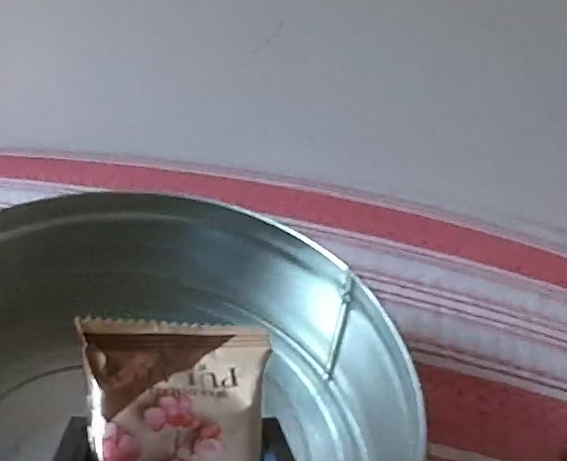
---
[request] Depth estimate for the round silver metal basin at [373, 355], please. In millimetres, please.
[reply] approximately 185 mm
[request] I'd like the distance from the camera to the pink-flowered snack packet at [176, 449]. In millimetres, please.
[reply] approximately 94 mm
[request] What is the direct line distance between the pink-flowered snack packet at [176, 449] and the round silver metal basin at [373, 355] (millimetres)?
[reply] approximately 108 mm
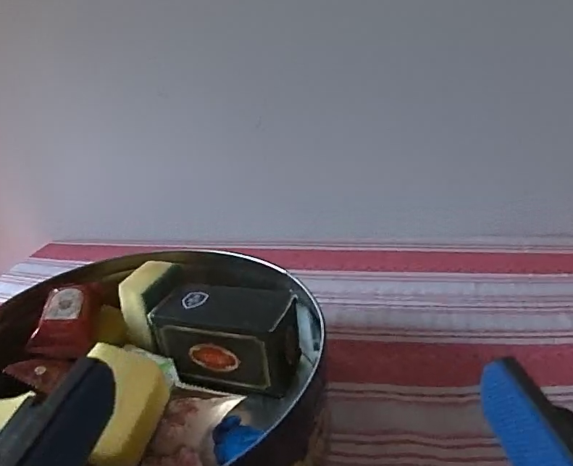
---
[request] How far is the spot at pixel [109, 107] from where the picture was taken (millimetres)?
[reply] approximately 574 mm
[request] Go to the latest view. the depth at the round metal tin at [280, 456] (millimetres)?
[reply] approximately 200 mm
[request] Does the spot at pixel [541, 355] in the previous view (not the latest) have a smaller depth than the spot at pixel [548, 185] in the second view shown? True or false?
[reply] true
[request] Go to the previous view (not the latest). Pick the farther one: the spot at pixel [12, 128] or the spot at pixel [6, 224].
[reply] the spot at pixel [12, 128]
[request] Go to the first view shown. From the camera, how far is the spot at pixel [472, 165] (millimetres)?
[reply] approximately 394 mm
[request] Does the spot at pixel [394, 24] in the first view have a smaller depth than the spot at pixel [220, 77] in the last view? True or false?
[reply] true
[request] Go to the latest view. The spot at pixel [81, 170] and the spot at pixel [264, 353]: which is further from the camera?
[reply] the spot at pixel [81, 170]
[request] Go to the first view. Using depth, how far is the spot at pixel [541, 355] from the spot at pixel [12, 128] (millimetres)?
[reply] approximately 538 mm
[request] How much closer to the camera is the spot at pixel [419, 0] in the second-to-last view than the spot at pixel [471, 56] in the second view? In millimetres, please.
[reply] 118 mm
